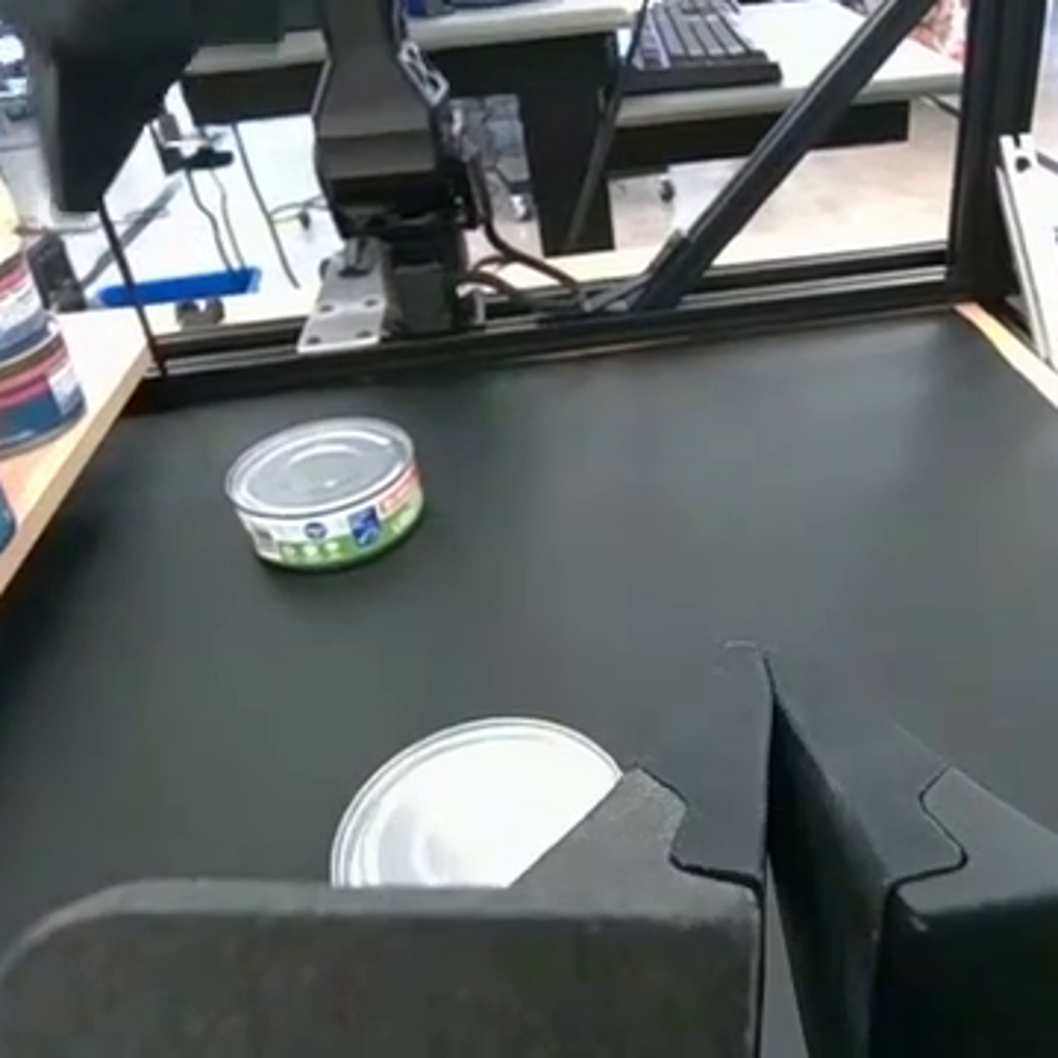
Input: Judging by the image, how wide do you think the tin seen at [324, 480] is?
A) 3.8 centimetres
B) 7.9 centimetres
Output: B
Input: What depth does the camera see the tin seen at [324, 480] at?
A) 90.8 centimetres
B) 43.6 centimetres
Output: B
